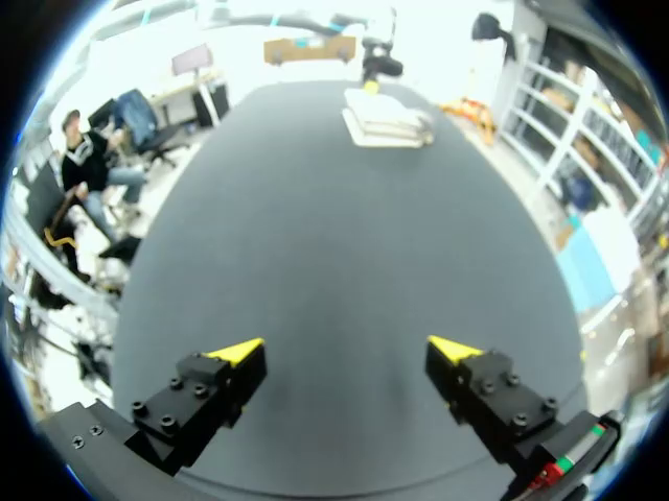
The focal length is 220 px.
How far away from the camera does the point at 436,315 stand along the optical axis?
0.21 metres

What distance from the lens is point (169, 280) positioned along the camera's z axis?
0.21 meters

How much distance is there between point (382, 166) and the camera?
34.4 centimetres

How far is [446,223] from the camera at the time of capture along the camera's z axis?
11.13 inches

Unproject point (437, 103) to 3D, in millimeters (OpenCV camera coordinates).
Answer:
(1268, -2145, 2310)

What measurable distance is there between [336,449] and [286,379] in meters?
0.08

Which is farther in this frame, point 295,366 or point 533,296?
point 533,296

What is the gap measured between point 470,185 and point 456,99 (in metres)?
3.09

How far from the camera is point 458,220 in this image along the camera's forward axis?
28.9 centimetres

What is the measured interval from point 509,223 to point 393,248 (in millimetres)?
233

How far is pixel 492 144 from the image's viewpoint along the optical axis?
7.439 feet

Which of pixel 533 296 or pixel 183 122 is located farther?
pixel 183 122

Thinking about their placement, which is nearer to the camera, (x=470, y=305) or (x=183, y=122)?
(x=470, y=305)

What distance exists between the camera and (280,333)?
19.3cm

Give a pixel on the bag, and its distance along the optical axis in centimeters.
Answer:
(387, 117), 35.7 centimeters

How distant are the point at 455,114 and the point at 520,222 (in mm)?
3217

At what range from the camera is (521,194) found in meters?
1.68

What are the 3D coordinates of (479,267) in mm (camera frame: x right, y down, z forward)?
(171, 10, 247)
